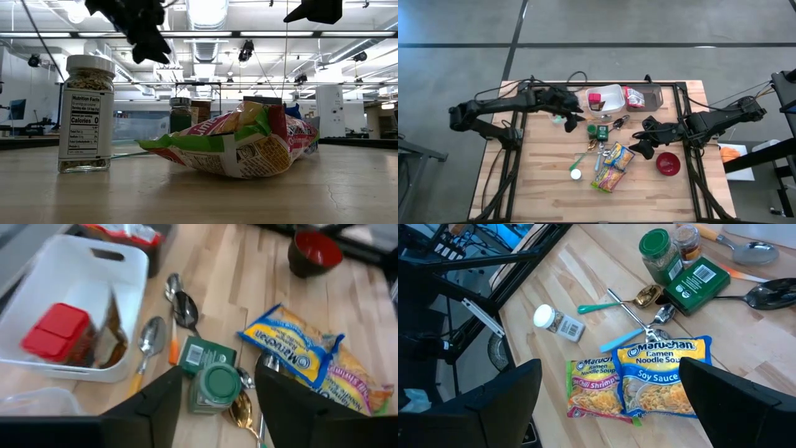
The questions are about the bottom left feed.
Q1. I need to know which of the green box near [198, 354] and the green-lidded jar near [214, 387] is closer to the gripper fingertips.
A1. The green-lidded jar.

Q2. How much up-down offset separates the white bin near [124, 261] from the TCP's approach line in the tool frame?
A2. Up: 6.1 centimeters.

Q3. How far forward, along the gripper's axis, is the white bin near [124, 261] from the tips of the jaws?
A3. Approximately 25.2 centimeters.

